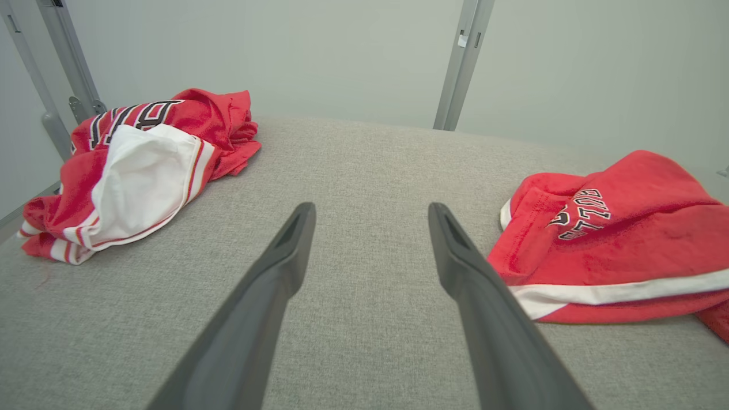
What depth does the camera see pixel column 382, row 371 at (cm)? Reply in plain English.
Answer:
Seen from the camera, pixel column 382, row 371 lies at a depth of 18.1cm.
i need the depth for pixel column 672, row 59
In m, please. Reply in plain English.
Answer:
The z-distance from the camera to pixel column 672, row 59 is 0.681m.
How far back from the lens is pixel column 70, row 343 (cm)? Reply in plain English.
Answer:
Measured from the camera, pixel column 70, row 343 is 16.9cm away.
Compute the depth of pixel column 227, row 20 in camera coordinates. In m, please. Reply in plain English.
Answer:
Pixel column 227, row 20 has a depth from the camera of 0.655m.
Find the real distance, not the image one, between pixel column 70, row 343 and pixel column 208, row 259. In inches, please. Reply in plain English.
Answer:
The distance separating pixel column 70, row 343 and pixel column 208, row 259 is roughly 3.8in.
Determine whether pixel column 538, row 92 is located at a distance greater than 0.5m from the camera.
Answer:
yes
